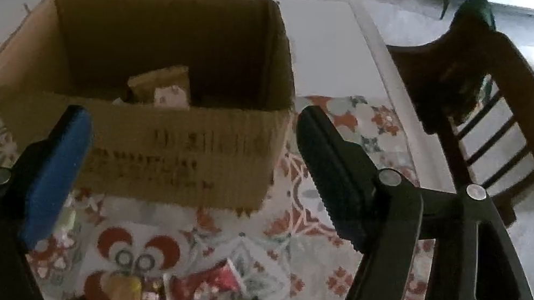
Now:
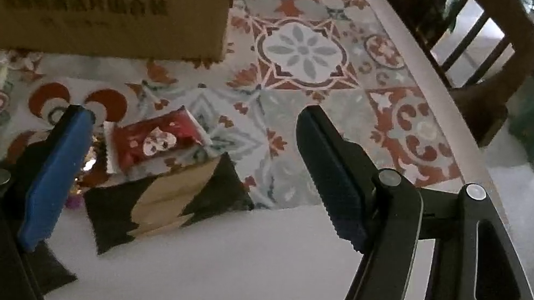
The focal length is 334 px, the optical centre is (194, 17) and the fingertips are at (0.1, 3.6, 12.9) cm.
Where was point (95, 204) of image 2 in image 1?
out of view
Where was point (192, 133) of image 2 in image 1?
[232, 283]
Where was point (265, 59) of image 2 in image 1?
[298, 205]
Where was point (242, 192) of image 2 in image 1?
out of view
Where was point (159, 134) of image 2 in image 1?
[206, 287]
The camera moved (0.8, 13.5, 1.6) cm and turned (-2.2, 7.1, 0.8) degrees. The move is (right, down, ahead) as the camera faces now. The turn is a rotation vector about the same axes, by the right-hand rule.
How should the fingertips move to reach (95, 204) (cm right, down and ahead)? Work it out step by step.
Same point in image 1: out of view, so can't triangulate
Estimated depth: about 16.0 cm
Right of the camera: about -5.5 cm
Down from the camera: about 10.5 cm
From the fingertips = (right, down, depth) - fingertips = (-5.5, 10.5, 16.0) - (0.1, 3.6, 12.9) = (-5.6, 6.9, 3.1) cm
Would closing now pinch that exact spot? no
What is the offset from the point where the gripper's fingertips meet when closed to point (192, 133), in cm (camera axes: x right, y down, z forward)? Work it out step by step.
Same point in image 1: (232, 283)
Lens distortion: too large to triangulate
Estimated depth: about 19.8 cm
Right of the camera: about -0.1 cm
Down from the camera: about 7.2 cm
From the fingertips = (right, down, depth) - fingertips = (-0.1, 7.2, 19.8) - (0.1, 3.6, 12.9) = (-0.2, 3.6, 6.9) cm
Would closing now pinch that exact spot? no
